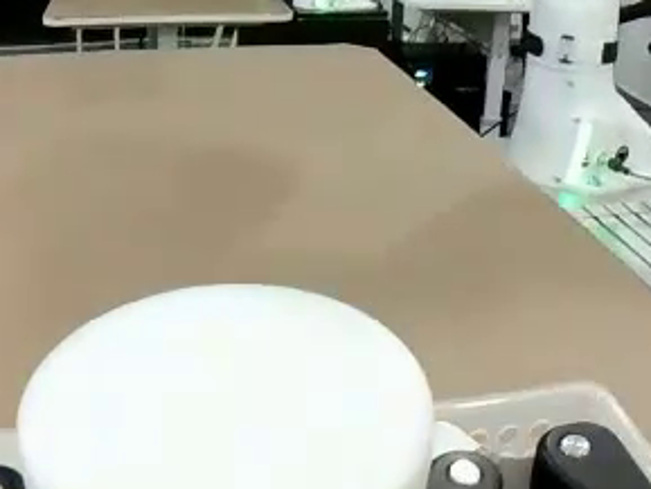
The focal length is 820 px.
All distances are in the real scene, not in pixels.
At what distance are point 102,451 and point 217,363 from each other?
2.0 cm

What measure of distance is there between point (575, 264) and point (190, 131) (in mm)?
373

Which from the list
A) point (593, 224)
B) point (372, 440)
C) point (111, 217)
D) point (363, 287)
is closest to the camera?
point (372, 440)

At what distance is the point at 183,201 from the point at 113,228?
6.5 cm

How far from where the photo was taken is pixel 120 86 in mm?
855

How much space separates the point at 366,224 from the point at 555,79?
0.471 m

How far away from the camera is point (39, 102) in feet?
2.627

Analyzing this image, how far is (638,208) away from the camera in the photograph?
3.103 ft

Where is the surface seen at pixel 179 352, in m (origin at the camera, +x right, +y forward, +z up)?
(-0.019, 0.106, -0.015)

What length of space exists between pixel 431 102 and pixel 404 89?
0.056m

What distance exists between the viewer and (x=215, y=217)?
0.566 metres

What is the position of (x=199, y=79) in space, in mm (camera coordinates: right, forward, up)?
(-140, 889, 183)

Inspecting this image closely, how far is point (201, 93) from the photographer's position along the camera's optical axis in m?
0.841

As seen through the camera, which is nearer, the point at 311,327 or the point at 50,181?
the point at 311,327

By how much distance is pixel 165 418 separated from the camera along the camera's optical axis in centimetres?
9.7

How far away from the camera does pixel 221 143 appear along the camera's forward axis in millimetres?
708

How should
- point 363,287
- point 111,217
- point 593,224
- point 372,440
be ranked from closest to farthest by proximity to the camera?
point 372,440
point 363,287
point 111,217
point 593,224

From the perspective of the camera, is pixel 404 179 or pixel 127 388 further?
pixel 404 179

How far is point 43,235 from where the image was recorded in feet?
1.735

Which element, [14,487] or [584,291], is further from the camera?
[584,291]

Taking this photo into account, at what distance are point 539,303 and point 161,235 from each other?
24.8cm

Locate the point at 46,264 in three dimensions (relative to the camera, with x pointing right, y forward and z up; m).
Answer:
(-0.174, 0.491, -0.015)

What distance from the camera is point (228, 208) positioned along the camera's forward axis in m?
0.583
